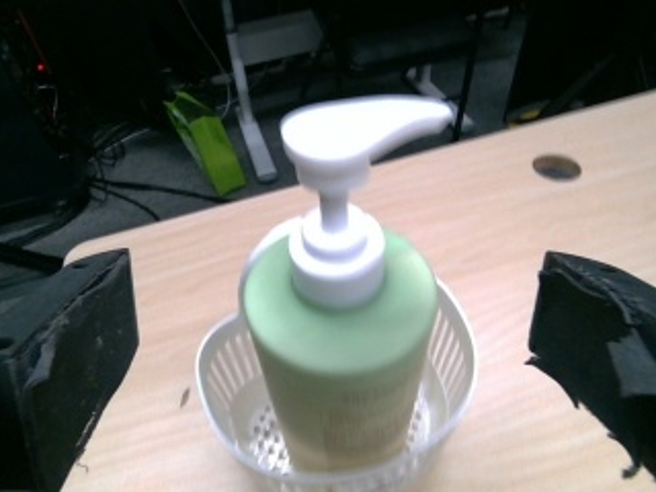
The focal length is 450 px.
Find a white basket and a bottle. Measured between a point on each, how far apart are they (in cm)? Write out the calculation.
White basket: pixel (230, 384), depth ≈ 30.3 cm
Bottle: pixel (337, 290), depth ≈ 15.6 cm
Offset in the image plane ≈ 9.8 cm
Depth offset = 30.3 − 15.6 = 14.7 cm
Distance = √(offset in the image plane² + depth offset²) = √(9.8² + 14.7²) = 17.7 cm
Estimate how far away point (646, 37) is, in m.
1.219
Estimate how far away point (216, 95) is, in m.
1.949
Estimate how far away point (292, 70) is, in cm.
200.4
